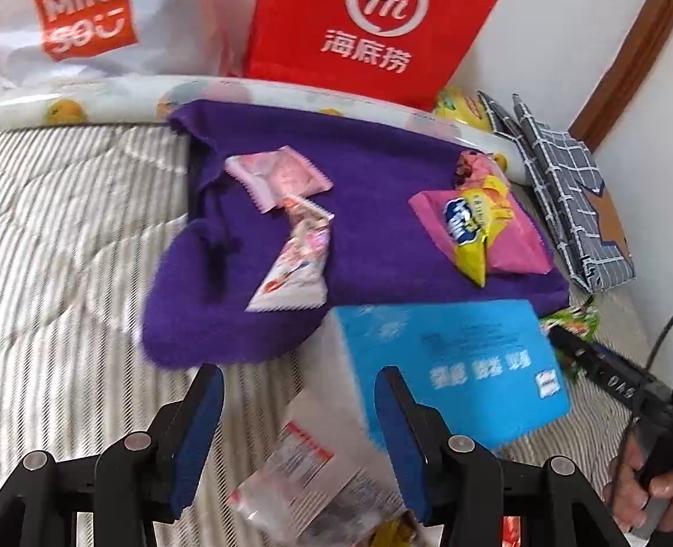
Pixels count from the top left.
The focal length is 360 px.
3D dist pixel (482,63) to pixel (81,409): 65.6 cm.
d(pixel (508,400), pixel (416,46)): 35.0 cm.
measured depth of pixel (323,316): 18.3 cm.
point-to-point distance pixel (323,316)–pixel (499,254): 16.7 cm.
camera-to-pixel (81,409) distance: 14.0 cm.
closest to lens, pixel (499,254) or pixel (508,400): Pixel (508,400).
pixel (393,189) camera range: 32.9 cm.
